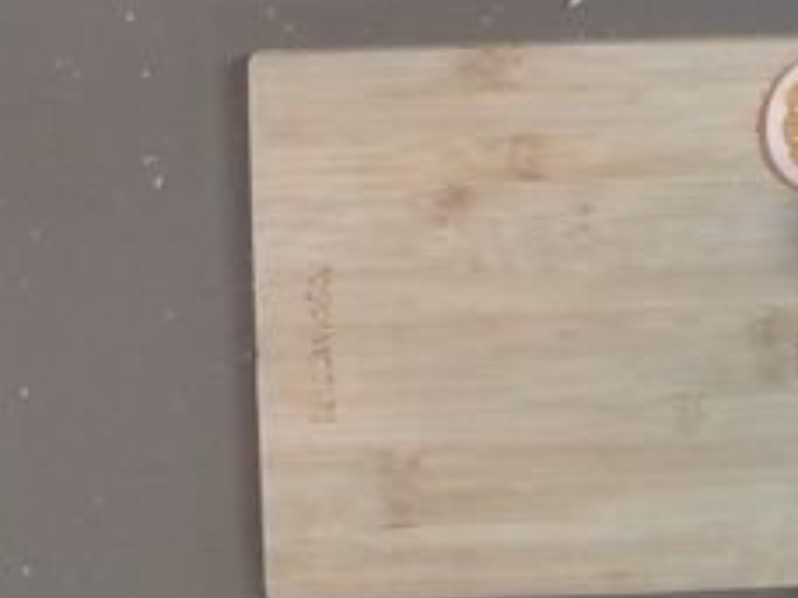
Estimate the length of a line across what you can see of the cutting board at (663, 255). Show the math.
True span ≈ 23.5 cm
Edges: (657, 44), (674, 590)
Span in pixels = √((674 − 657)² + (590 − 44)²) = 546 px
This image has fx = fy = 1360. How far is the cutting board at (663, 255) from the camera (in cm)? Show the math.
Depth = focal length × true span / span in pixels = 1360 × 23.5 / 546 = 58.5 cm
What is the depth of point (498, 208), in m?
0.547
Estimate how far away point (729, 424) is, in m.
0.565
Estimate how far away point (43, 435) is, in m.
0.581
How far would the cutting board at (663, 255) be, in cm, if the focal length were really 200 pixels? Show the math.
Depth = focal length × true span / span in pixels = 200 × 23.5 / 546 = 8.6 cm
